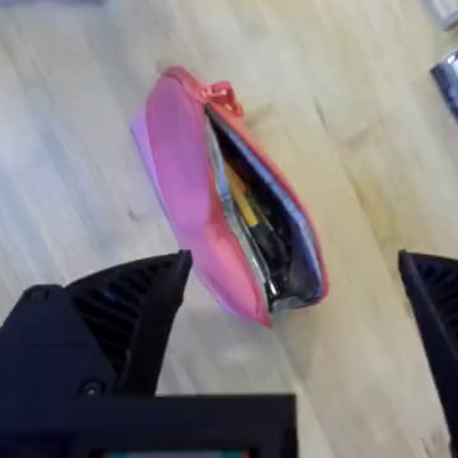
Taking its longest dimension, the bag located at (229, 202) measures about 225 mm.
